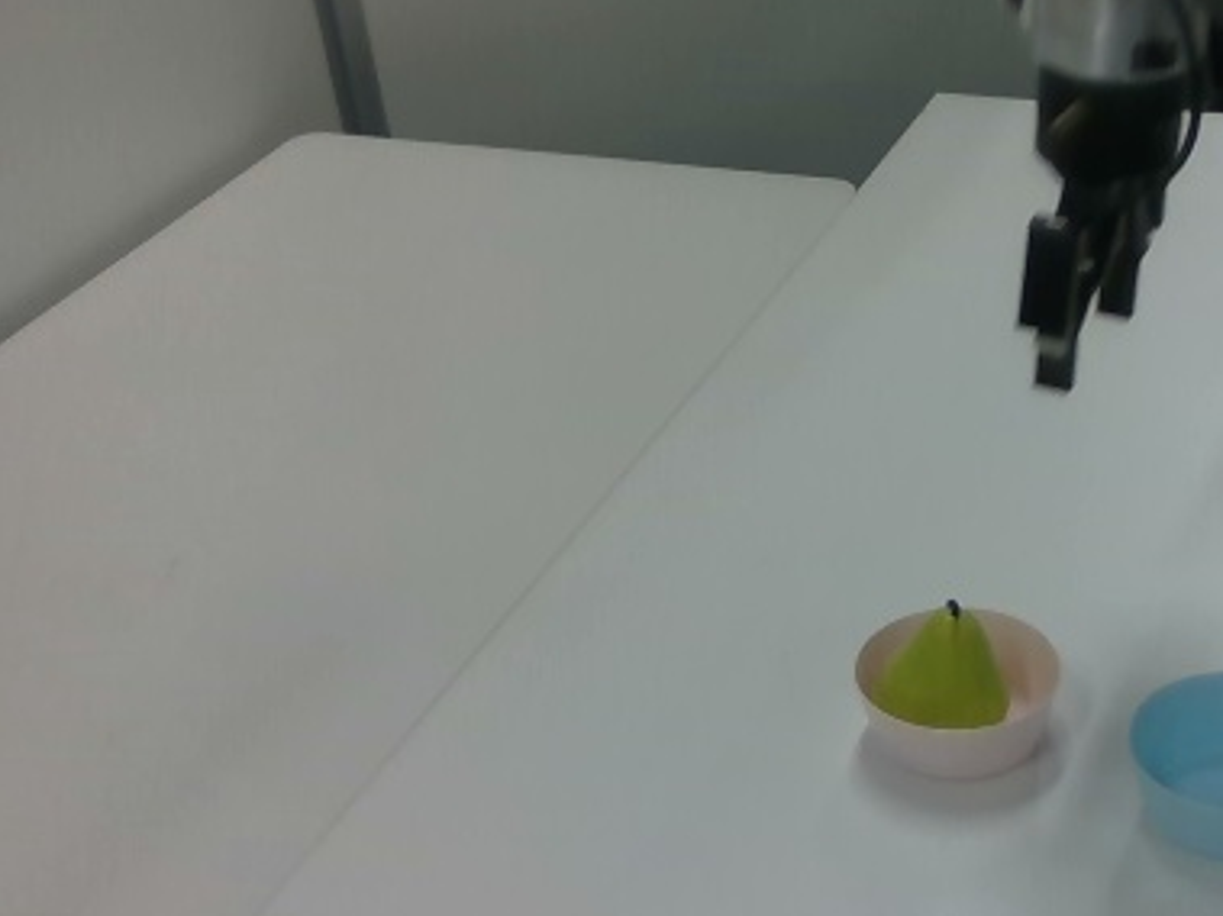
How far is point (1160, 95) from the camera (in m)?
0.97
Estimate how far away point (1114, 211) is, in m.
1.01
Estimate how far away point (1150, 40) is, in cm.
93.8
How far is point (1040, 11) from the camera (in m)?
0.96
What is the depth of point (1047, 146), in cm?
99.7
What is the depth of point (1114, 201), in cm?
101.9
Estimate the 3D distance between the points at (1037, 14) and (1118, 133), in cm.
7.0
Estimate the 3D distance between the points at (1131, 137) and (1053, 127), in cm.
4.0
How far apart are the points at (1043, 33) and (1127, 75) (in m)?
0.05
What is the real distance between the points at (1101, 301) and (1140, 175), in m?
0.14
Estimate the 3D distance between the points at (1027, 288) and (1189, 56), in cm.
13.6
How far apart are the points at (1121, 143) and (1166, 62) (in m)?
0.05
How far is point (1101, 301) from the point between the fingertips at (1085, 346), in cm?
4.5
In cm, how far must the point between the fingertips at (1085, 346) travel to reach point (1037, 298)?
7.3
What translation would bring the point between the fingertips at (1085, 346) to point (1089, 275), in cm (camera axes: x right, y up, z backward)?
-0.8, 2.6, 7.2
